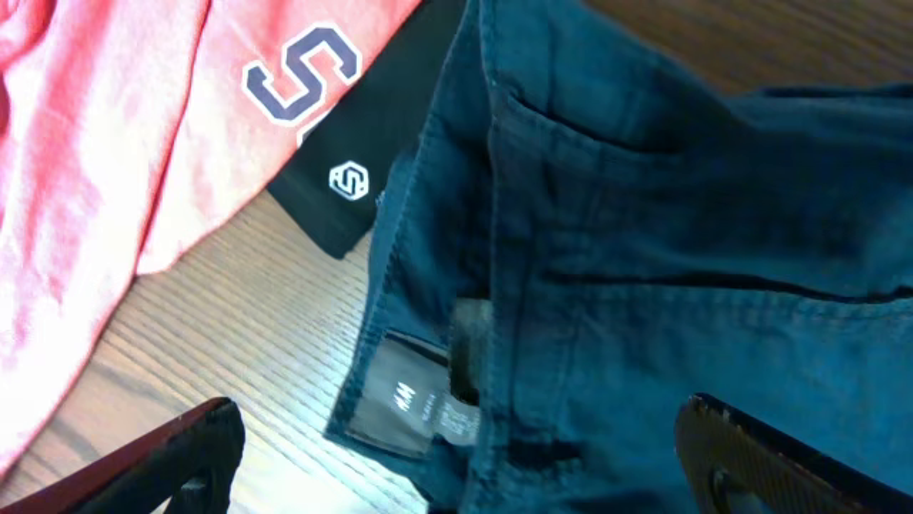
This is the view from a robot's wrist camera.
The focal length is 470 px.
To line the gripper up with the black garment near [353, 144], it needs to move 1.9 inches to the left.
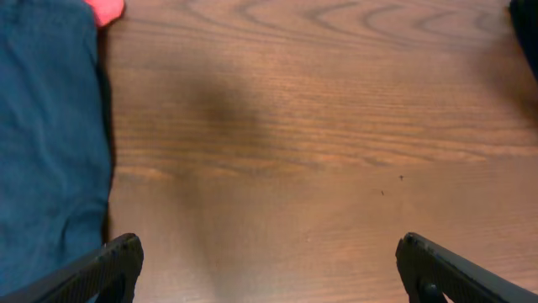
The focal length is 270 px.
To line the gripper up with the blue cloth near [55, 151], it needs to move 8.5 inches to the left.
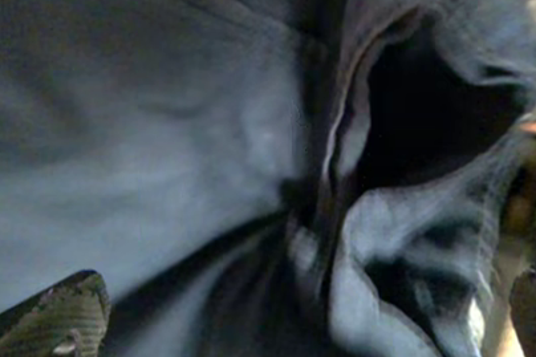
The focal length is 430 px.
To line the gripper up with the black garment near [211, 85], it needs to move 1.8 inches to the left.
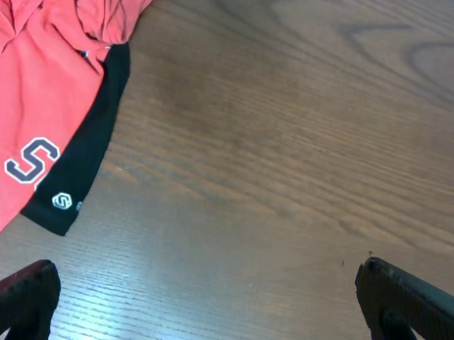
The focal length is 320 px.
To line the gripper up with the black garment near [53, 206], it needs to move 6.3 inches to the left.
